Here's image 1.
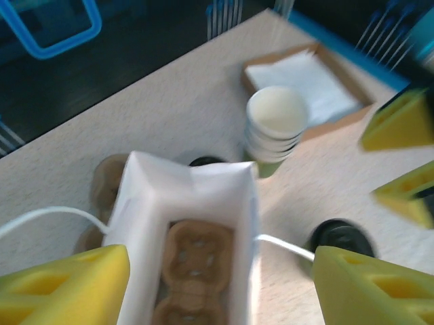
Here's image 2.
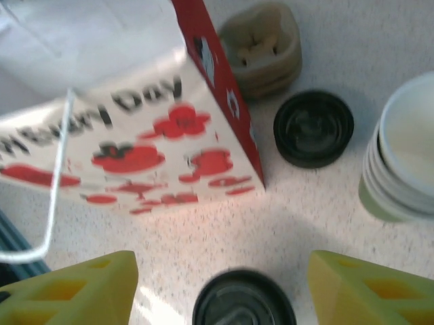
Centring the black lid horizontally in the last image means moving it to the left.
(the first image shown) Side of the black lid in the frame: right.
